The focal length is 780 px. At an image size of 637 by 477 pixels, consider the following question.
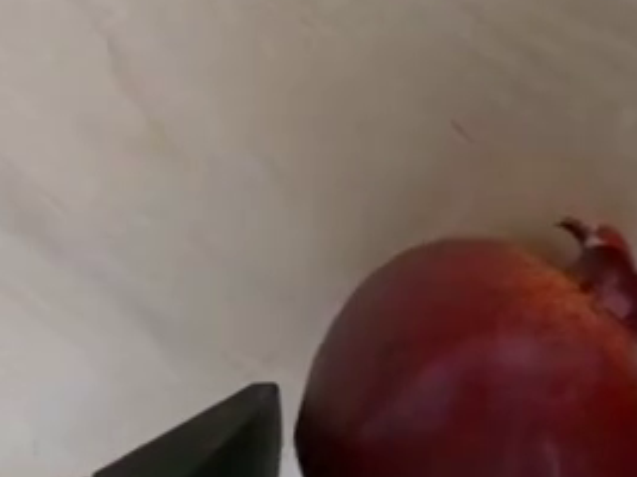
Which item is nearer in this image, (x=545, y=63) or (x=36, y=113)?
(x=545, y=63)

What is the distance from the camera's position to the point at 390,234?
0.371ft

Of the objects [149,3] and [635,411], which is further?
[149,3]

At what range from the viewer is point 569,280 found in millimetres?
89

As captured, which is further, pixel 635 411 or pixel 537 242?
pixel 537 242

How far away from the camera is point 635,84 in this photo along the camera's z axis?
94mm

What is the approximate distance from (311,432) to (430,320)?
0.021 m

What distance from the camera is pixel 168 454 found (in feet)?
0.269

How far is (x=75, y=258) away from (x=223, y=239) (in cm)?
2.6

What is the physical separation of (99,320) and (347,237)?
4.8 cm

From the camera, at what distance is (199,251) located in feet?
0.405

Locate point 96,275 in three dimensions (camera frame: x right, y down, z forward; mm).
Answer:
(-36, 6, 131)

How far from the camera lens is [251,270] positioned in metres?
0.123

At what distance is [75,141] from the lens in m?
0.119

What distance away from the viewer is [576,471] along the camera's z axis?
0.254 ft

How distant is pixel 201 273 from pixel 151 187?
0.62 inches

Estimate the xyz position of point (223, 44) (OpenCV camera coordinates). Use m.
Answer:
(-0.012, -0.026, 0.106)

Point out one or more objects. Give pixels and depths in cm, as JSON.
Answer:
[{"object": "dark-red round fruit", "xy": [480, 432], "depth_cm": 7.9}]
